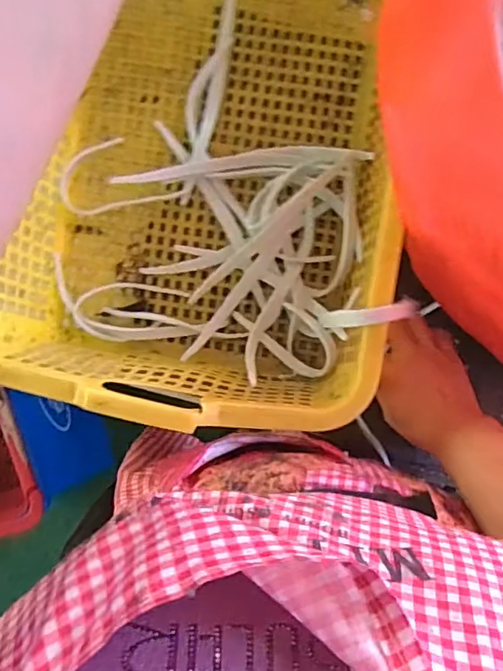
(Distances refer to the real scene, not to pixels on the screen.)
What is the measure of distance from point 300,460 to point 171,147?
13.84 inches

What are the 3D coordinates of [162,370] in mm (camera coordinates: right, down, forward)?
(-76, 35, 506)

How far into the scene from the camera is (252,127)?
591 mm

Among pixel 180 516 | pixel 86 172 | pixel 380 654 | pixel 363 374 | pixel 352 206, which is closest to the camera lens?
pixel 380 654

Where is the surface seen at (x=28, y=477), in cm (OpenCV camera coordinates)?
(-31.1, 20.6, 79.8)

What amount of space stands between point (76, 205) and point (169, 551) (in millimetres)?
474

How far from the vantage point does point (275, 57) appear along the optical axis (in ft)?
1.955

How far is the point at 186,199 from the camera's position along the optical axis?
0.588 metres

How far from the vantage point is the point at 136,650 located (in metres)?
0.194

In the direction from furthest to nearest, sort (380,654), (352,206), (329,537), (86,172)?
(86,172)
(352,206)
(329,537)
(380,654)

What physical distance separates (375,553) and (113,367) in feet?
1.080

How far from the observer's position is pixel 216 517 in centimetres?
21.2

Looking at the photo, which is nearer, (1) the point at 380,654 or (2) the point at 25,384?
(1) the point at 380,654

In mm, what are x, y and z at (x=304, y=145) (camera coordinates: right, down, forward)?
(56, -182, 588)

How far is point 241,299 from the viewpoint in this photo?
0.571m

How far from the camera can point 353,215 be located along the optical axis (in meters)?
0.541

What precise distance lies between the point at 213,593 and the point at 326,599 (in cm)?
5.0

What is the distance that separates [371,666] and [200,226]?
0.474 m

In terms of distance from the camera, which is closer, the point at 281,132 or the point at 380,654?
the point at 380,654

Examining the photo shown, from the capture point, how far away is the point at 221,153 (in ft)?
1.952

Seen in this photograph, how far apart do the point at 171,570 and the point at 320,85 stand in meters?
0.530

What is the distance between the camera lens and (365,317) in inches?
17.54

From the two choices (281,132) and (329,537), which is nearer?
(329,537)
